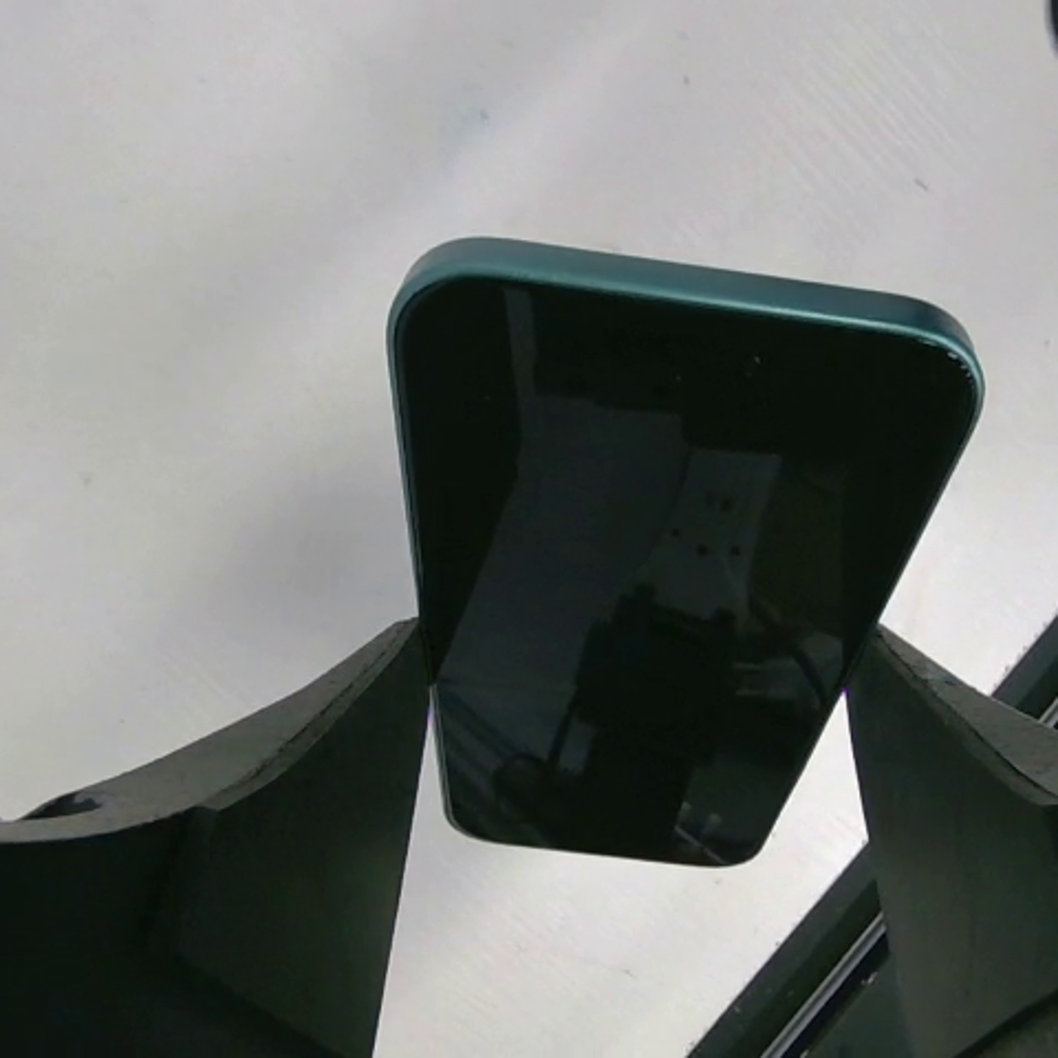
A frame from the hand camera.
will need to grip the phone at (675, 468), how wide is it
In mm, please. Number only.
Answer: 70
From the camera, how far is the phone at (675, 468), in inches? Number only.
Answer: 4.4
